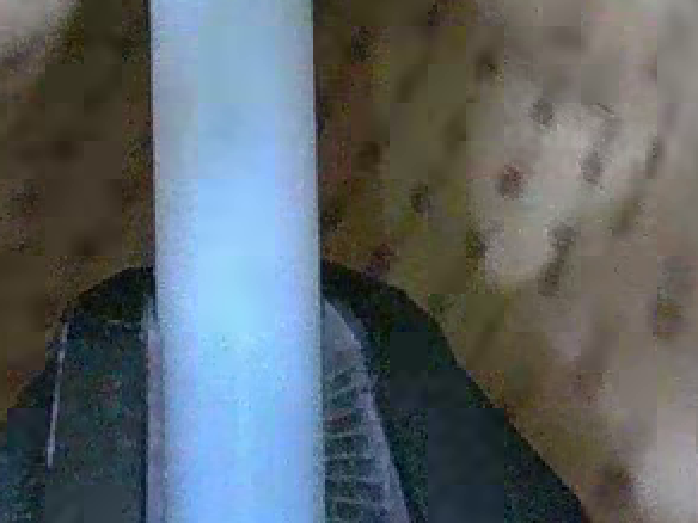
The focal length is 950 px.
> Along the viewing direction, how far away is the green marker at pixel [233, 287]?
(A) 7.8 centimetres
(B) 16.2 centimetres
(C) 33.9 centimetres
A
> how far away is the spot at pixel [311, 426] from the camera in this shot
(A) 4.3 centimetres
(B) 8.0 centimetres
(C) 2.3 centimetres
B
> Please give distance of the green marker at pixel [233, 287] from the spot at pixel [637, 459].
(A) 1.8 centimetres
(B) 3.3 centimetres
B
